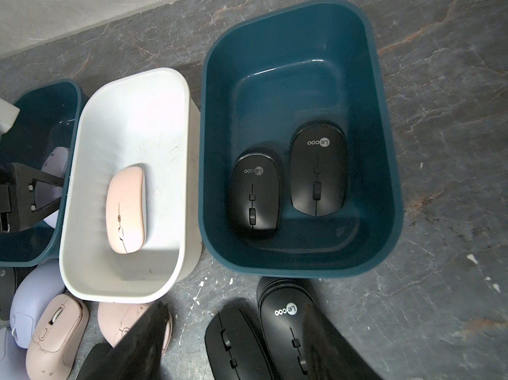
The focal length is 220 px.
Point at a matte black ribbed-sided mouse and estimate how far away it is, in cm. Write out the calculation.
Location: (254, 178)
Endpoints: (229, 193), (279, 195)
Apparent span = √((279 − 229)² + (195 − 193)²) = 50 px
Real span ≈ 5.4 cm
Depth = focal length × real span ÷ apparent span = 220 × 5.4 ÷ 50 = 23.8 cm
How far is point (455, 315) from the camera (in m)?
0.186
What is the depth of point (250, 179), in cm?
23.0
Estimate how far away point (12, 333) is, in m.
0.296
